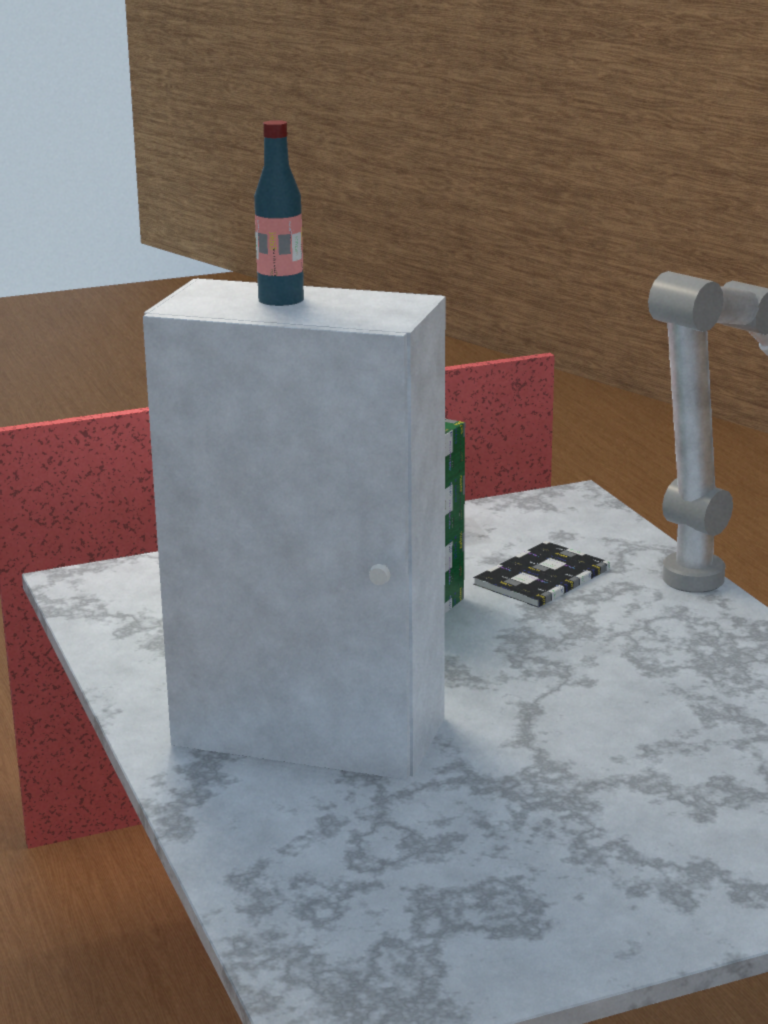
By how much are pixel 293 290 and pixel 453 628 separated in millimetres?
758

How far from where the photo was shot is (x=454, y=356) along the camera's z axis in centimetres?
637.7

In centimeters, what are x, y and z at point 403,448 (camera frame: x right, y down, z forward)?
(2.5, -8.0, 225.0)

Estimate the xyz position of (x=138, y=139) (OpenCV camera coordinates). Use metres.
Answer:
(-1.063, -1.613, 7.743)

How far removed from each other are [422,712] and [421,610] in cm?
15.7

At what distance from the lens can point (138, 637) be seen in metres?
2.849

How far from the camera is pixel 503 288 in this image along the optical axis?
248.68 inches

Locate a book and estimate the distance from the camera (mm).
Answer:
[541,573], 3024 mm

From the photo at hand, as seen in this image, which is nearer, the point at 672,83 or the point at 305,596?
the point at 305,596

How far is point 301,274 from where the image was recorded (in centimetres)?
232.6

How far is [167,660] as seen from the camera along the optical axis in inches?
97.47

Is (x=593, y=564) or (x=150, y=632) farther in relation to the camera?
(x=593, y=564)

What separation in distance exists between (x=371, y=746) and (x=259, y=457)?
16.99 inches

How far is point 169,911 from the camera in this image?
3303 mm

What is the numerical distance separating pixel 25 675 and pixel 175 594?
1030 millimetres

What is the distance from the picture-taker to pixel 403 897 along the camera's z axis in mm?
2187

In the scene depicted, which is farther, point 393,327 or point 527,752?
point 527,752

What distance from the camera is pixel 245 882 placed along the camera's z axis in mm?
2220
